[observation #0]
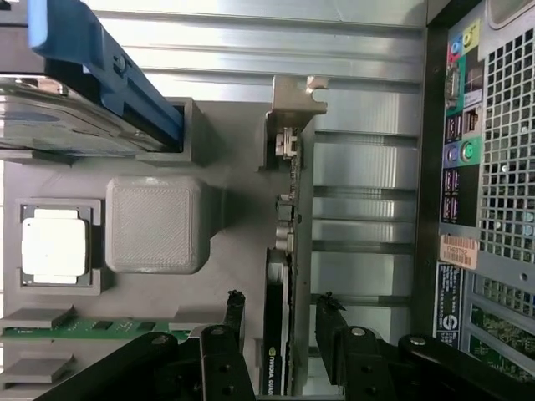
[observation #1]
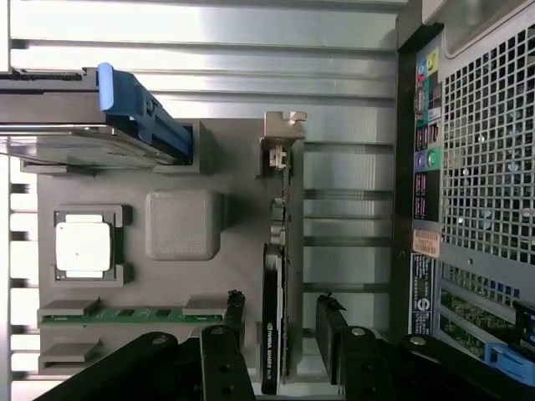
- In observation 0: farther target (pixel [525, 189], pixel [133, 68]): pixel [525, 189]
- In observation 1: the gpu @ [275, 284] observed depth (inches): 8
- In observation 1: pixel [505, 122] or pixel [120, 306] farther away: pixel [120, 306]
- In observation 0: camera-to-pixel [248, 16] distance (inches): 9
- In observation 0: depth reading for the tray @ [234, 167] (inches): 9
